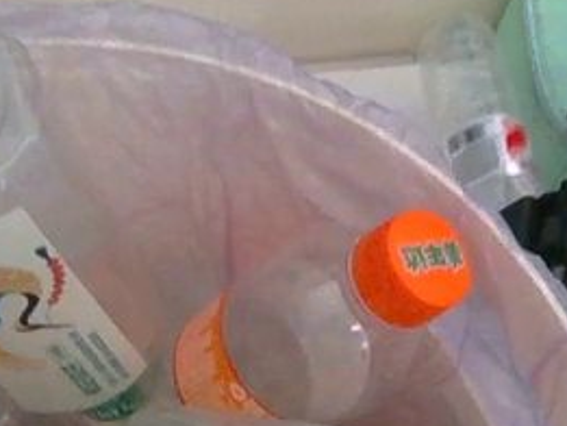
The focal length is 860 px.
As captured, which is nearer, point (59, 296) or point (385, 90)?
point (59, 296)

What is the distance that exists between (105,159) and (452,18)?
0.539 m

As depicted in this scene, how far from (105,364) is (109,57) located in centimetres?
10.0

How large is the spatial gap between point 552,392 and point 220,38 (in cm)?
14.5

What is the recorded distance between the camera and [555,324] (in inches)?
9.16

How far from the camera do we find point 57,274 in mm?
235

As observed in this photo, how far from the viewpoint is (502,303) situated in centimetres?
24.7

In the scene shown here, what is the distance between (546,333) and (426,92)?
0.483m

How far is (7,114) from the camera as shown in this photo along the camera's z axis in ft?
0.744

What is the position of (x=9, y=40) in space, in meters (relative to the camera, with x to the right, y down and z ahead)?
(-0.079, -0.050, 0.251)

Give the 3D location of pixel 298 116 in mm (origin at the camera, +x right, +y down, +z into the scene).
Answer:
(5, -31, 271)

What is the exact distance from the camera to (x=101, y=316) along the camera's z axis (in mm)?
262

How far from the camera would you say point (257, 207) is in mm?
304

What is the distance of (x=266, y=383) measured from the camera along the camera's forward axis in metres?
0.269

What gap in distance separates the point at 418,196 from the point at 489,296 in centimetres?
3.7

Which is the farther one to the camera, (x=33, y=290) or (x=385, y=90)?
(x=385, y=90)

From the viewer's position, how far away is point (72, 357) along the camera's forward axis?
0.889 ft

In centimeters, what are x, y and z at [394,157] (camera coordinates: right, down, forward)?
(3.4, -1.7, 26.1)

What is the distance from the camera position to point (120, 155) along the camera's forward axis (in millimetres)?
298

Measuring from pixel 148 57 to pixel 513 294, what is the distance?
13.2 cm
